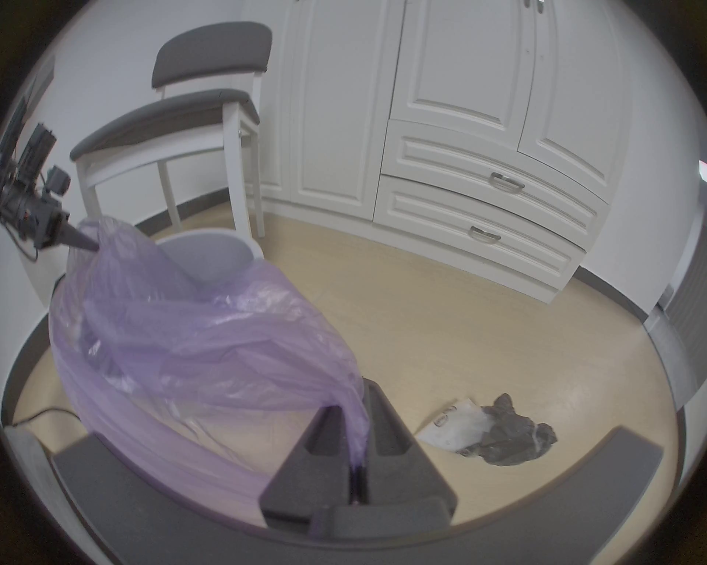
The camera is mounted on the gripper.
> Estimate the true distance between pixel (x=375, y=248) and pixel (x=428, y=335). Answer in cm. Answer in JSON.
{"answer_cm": 40.1}
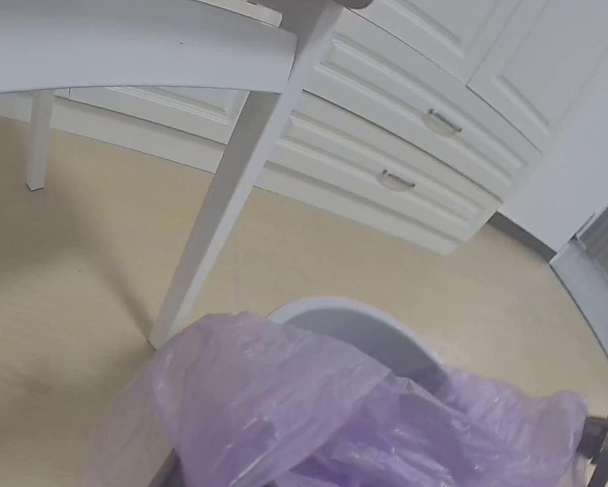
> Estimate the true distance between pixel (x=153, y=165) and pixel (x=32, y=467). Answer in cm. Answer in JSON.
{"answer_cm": 62.4}
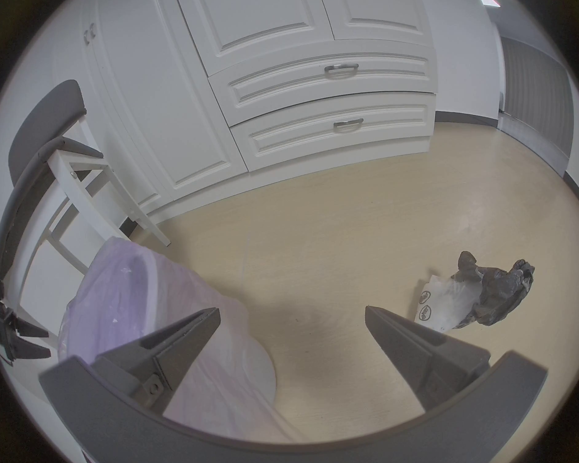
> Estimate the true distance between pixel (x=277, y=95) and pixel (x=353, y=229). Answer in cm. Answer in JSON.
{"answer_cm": 45.2}
